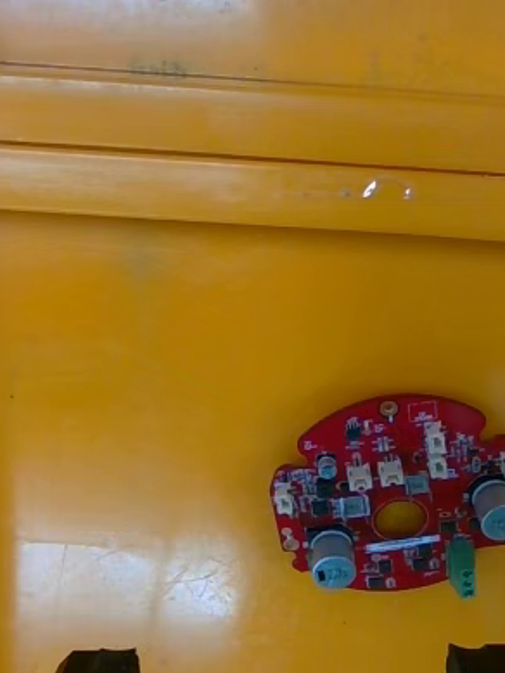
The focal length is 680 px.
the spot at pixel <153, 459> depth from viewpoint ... 25.8cm
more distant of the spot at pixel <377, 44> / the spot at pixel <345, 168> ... the spot at pixel <377, 44>
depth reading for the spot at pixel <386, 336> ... 23.8cm
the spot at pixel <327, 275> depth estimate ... 23.3cm
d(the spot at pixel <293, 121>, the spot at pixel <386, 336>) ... 10.2cm
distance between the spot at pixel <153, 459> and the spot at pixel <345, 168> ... 14.4cm
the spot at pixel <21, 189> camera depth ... 16.6cm
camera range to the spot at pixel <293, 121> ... 15.7cm
